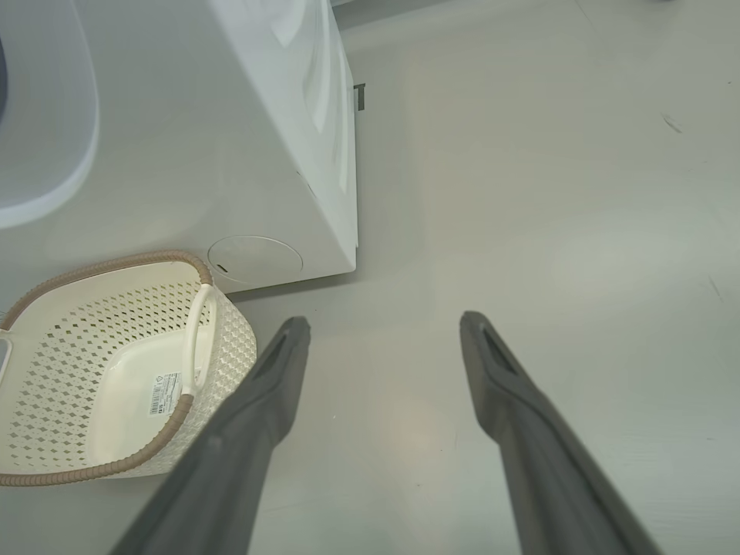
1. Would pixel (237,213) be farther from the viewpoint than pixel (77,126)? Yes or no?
yes
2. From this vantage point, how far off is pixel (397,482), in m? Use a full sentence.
Judging by eye, pixel (397,482) is 0.378 m from the camera.
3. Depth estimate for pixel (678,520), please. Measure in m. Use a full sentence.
The camera is separated from pixel (678,520) by 0.303 m.
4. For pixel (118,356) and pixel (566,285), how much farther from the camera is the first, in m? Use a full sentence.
Taking pixel (566,285) as the reference, pixel (118,356) is farther away by 0.111 m.
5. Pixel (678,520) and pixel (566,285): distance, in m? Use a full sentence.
The actual distance between pixel (678,520) and pixel (566,285) is close to 0.238 m.
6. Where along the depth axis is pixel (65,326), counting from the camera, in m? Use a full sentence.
The distance between the camera and pixel (65,326) comes out to 0.495 m.
